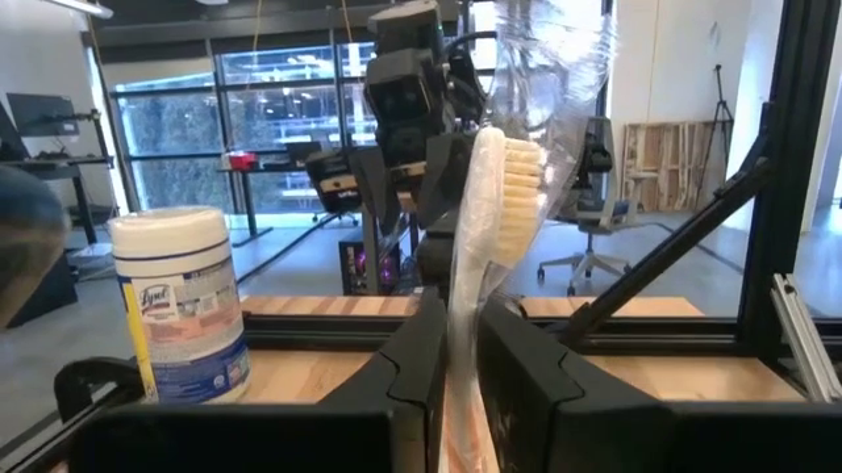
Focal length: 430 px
Guess how far the toothbrush is from the lens.
(A) 10.6 cm
(B) 6.5 cm
(C) 3.9 cm
(D) 17.4 cm
=> A
Tell me how to nudge the arm so it's aiming right at the toothbrush.
(A) right: 0.7 cm, down: 2.7 cm
(B) right: 0.7 cm, up: 2.7 cm
=> B
